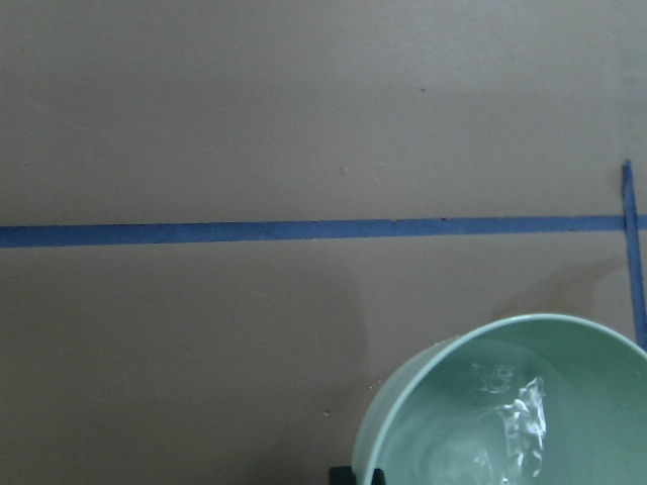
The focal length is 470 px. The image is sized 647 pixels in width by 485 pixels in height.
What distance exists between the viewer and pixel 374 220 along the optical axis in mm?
263

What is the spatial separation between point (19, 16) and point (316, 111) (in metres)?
0.15

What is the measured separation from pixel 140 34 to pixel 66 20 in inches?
1.36

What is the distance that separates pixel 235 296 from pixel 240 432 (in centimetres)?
6.9

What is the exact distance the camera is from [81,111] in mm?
230

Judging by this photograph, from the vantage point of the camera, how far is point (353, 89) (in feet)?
0.87

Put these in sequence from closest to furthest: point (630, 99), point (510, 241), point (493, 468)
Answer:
1. point (493, 468)
2. point (510, 241)
3. point (630, 99)

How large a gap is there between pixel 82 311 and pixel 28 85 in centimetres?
11.2

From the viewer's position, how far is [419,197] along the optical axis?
0.884 ft

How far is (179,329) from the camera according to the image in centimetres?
23.4

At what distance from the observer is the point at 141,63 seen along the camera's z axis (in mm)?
237

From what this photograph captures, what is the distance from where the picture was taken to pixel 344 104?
263 mm

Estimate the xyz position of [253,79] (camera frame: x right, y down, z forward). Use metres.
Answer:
(-0.038, -0.089, 0.251)

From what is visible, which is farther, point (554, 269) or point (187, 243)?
point (554, 269)

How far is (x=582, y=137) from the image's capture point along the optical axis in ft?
0.98

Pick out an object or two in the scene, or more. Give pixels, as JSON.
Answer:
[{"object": "water", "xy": [511, 430]}]

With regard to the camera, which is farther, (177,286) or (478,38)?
(478,38)

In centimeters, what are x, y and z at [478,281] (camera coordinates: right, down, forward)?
(9.0, 2.1, 27.5)
